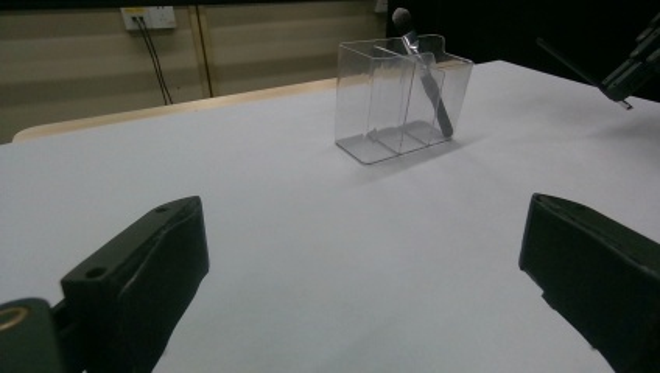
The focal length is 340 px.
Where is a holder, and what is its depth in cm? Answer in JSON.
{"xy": [399, 89], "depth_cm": 29.5}
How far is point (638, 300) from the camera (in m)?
0.062
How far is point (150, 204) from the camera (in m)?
0.265
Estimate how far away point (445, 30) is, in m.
1.268
